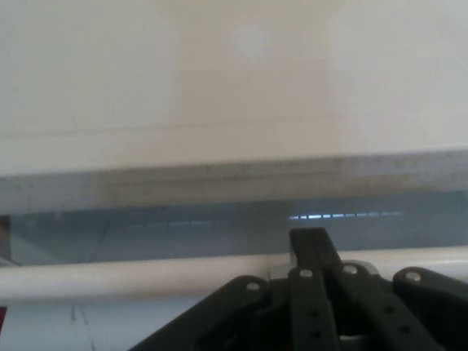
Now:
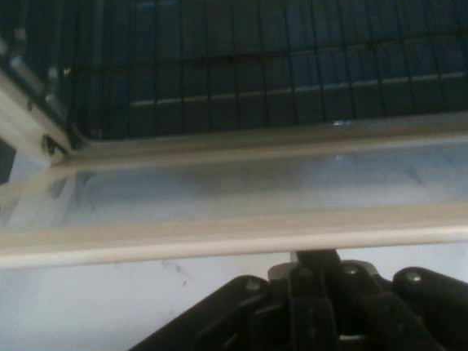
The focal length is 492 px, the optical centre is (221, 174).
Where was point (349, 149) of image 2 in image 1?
hidden
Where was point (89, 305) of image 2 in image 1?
out of view
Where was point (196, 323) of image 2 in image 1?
on the gripper
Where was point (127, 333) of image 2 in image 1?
out of view
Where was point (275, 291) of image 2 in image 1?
on the gripper
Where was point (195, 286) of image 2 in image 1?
out of view
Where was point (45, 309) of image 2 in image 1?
out of view
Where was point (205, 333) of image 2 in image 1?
on the gripper
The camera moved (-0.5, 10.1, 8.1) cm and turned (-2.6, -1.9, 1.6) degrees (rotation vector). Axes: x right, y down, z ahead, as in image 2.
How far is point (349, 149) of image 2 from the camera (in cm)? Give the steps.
In image 1: hidden, so can't triangulate
Depth ~ 43.0 cm
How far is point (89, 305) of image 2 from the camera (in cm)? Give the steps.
In image 1: out of view, so can't triangulate
Depth ~ 41.0 cm
